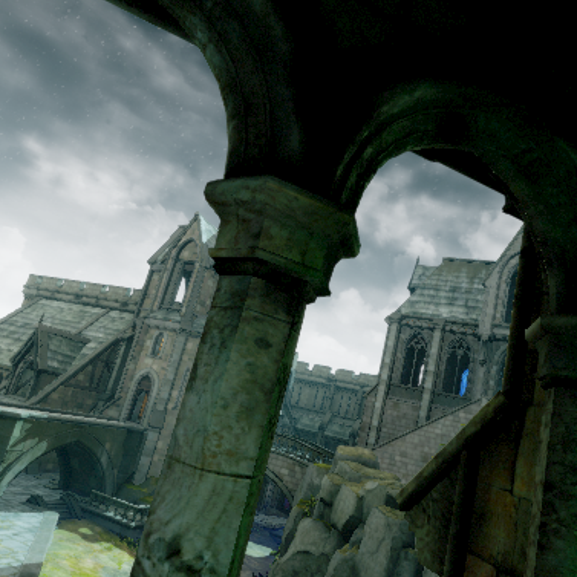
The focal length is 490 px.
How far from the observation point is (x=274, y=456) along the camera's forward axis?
3519cm

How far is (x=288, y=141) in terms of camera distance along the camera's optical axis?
1.39m

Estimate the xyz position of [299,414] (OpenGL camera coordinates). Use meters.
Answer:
(1.40, -14.05, -54.69)

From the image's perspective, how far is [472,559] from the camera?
7.07 ft

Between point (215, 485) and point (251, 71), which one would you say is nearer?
point (215, 485)

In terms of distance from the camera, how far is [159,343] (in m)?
40.6

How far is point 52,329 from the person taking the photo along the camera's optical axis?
128 ft

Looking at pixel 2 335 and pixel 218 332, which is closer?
pixel 218 332

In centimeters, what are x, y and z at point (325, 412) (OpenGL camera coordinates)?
(425, -1367, -5366)

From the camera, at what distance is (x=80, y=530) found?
28547mm

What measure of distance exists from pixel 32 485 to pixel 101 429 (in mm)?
6471

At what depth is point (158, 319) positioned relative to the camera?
3846cm

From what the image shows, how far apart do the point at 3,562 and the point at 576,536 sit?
2403cm

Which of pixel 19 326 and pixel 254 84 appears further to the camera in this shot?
pixel 19 326

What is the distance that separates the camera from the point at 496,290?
34436 millimetres

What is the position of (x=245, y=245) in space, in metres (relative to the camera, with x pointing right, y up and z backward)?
(-0.11, 0.12, -1.36)

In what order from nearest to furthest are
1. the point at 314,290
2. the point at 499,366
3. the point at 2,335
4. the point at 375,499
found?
the point at 314,290
the point at 375,499
the point at 499,366
the point at 2,335

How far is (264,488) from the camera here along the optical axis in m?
48.4

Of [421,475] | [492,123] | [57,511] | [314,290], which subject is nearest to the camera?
[314,290]

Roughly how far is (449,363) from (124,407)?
26680 millimetres

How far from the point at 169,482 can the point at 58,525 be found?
32.8 m

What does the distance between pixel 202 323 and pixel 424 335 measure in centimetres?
1706

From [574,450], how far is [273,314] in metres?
1.23
